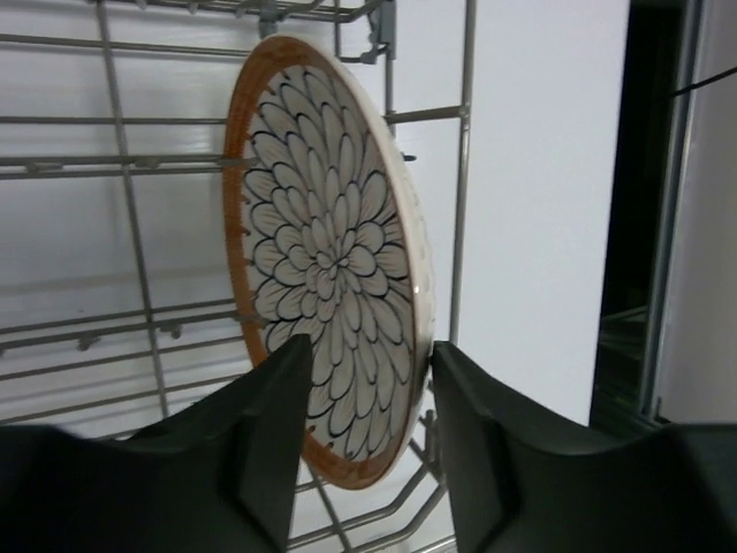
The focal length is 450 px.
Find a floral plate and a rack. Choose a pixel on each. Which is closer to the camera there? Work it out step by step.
Floral plate: at (326, 239), depth ≈ 20.6 cm
Rack: at (167, 323), depth ≈ 31.0 cm
Depths: 20.6 < 31.0
Closer: floral plate
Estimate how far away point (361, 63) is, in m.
0.333
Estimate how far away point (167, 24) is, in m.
0.270
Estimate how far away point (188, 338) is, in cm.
32.8
